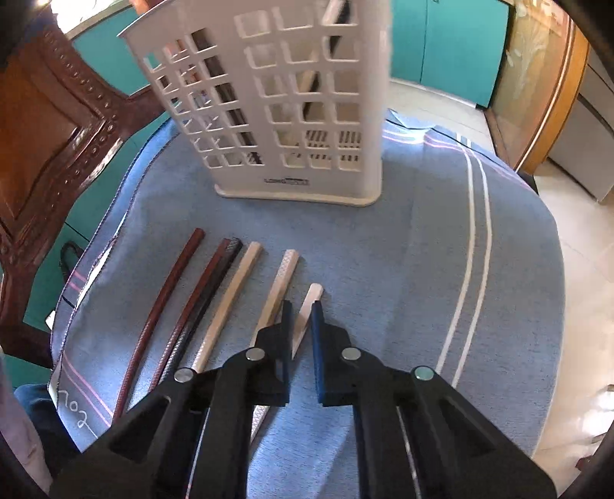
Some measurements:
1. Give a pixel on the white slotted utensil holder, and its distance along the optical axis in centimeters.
(299, 115), 10.7 cm
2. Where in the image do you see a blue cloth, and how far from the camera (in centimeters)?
(403, 269), 13.1 cm
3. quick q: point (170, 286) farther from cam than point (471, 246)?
Yes.
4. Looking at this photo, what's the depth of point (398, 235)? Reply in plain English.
Depth: 14.2 cm.
